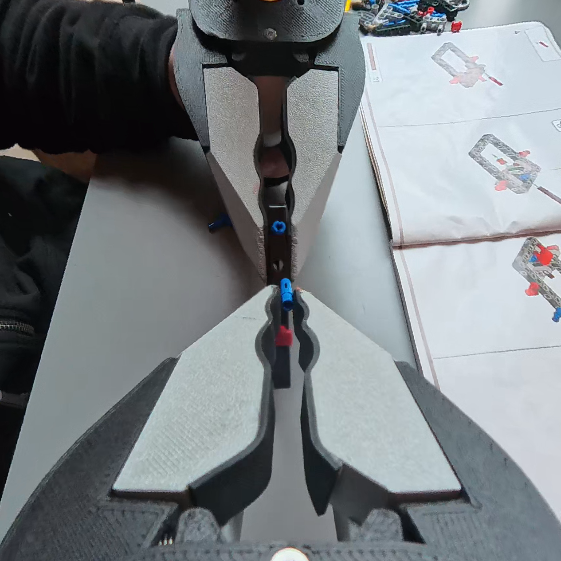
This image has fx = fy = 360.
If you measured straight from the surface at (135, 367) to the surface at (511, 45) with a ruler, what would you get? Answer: 448 mm
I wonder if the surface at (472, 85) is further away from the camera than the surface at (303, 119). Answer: yes
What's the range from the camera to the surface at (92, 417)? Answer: 213 mm
